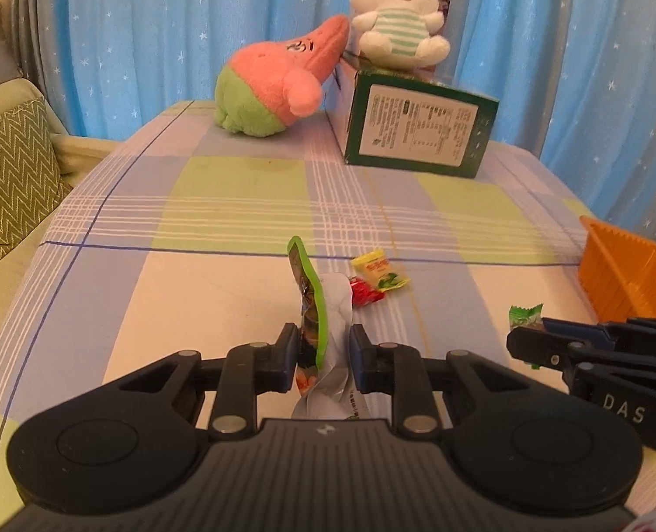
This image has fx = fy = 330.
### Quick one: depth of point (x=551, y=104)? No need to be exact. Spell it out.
Twenty-one inches

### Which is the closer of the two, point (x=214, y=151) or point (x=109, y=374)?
Point (x=109, y=374)

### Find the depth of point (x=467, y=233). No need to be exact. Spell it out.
Thirteen inches

